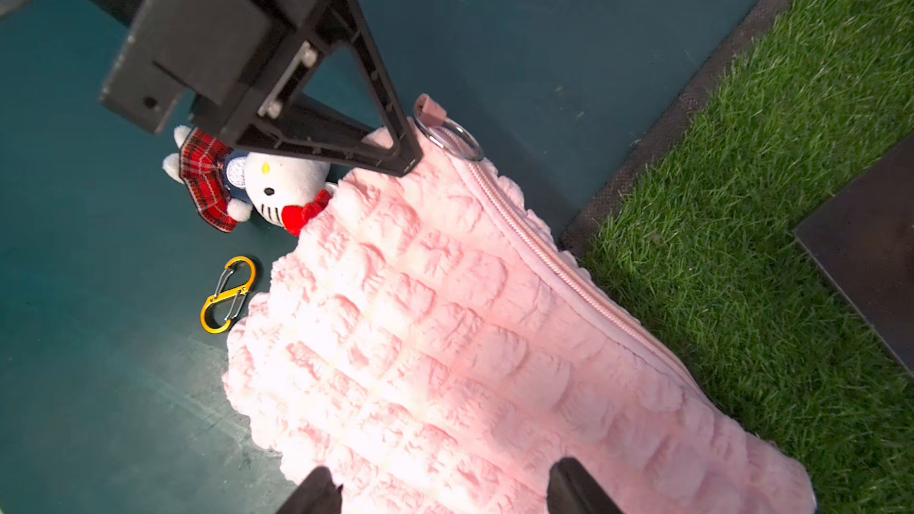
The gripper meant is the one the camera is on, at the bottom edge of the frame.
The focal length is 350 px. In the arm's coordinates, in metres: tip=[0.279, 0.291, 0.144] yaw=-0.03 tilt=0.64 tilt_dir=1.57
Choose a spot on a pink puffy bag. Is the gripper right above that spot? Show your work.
Pink puffy bag: at (475, 347)
Where the gripper would land: (448, 442)
Error right in the image ≈ 0.013 m
Error up in the image ≈ 0.039 m
Image right, in the arm's axes = (cos(yaw), sin(yaw)) = (cos(-0.03), sin(-0.03)) = (1.000, -0.030)
Image up, in the arm's axes = (-sin(yaw), cos(yaw)) = (0.030, 1.000)
Move = error right * image right + error up * image up = 0.013 * (1.000, -0.030) + 0.039 * (0.030, 1.000) = (0.014, 0.039) m
Goal = tip + move = (0.279, 0.291) + (0.014, 0.039) = (0.293, 0.330) m
Length of the move = sqrt(0.014^2 + 0.039^2) = 0.041 m
Lined up (within 0.02 m)? 0.041 >= 0.02, so no
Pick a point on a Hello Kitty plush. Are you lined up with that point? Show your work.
Hello Kitty plush: at (270, 181)
Where the gripper would land: (448, 442)
Error right in the image ≈ -0.104 m
Error up in the image ≈ 0.130 m
Image right, in the arm's axes = (cos(yaw), sin(yaw)) = (cos(-0.03), sin(-0.03)) = (1.000, -0.030)
Image up, in the arm's axes = (-sin(yaw), cos(yaw)) = (0.030, 1.000)
Move = error right * image right + error up * image up = -0.104 * (1.000, -0.030) + 0.130 * (0.030, 1.000) = (-0.100, 0.133) m
Goal = tip + move = (0.279, 0.291) + (-0.100, 0.133) = (0.179, 0.424) m
Length of the move = sqrt((-0.100)^2 + 0.133^2) = 0.166 m
Lined up (within 0.02 m)? 0.166 >= 0.02, so no
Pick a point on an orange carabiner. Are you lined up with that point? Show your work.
Orange carabiner: at (227, 294)
Where the gripper would land: (448, 442)
Error right in the image ≈ -0.148 m
Error up in the image ≈ 0.074 m
Image right, in the arm's axes = (cos(yaw), sin(yaw)) = (cos(-0.03), sin(-0.03)) = (1.000, -0.030)
Image up, in the arm's axes = (-sin(yaw), cos(yaw)) = (0.030, 1.000)
Move = error right * image right + error up * image up = -0.148 * (1.000, -0.030) + 0.074 * (0.030, 1.000) = (-0.146, 0.078) m
Goal = tip + move = (0.279, 0.291) + (-0.146, 0.078) = (0.133, 0.369) m
Length of the move = sqrt((-0.146)^2 + 0.078^2) = 0.166 m
Lined up (within 0.02 m)? 0.166 >= 0.02, so no
